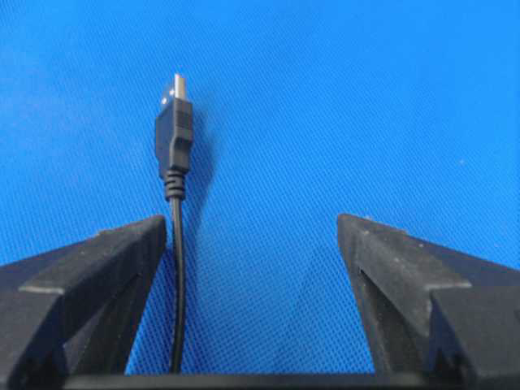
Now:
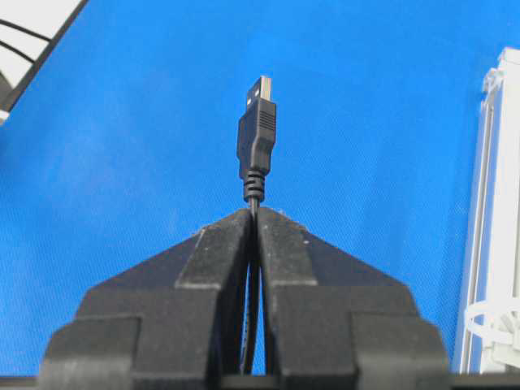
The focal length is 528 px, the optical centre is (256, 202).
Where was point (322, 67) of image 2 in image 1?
out of view
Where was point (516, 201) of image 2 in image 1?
out of view
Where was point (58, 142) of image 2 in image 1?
out of view
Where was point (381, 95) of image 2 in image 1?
out of view
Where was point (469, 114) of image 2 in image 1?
out of view
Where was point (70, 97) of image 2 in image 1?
out of view
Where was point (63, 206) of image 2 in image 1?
out of view
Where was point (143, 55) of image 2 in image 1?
out of view
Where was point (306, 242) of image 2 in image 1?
on the gripper
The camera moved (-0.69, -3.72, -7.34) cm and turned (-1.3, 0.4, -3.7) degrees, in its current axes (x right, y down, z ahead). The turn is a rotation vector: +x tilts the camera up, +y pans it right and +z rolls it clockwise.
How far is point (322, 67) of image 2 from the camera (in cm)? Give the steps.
In image 1: out of view, so can't triangulate
Depth by eye ≈ 31.5 cm
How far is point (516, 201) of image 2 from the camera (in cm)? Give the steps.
In image 1: out of view, so can't triangulate
Depth by eye ≈ 25.3 cm
